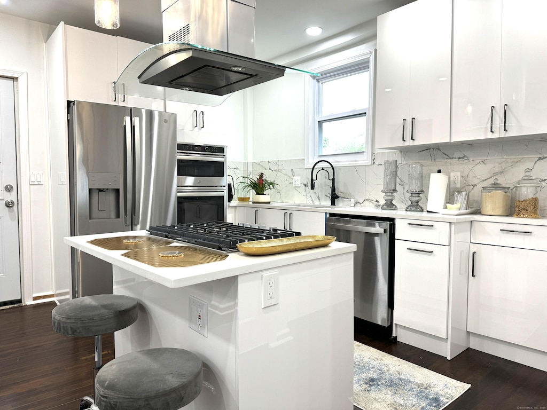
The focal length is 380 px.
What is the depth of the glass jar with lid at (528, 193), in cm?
261.9
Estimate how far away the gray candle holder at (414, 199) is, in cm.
310.4
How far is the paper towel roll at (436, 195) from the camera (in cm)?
291.0
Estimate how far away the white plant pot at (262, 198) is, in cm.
435.2
